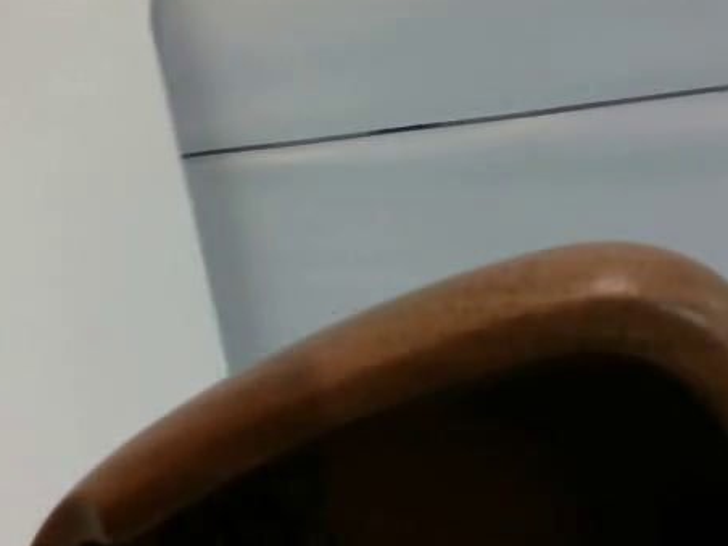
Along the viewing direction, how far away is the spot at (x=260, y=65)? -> about 60.4 cm
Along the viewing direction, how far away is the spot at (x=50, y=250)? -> about 51.5 cm
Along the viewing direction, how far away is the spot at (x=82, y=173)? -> about 54.0 cm
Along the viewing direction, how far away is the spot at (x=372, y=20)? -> about 56.1 cm
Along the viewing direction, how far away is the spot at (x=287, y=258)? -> about 63.9 cm
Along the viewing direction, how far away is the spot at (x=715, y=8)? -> about 48.2 cm
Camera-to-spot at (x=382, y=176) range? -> about 59.0 cm
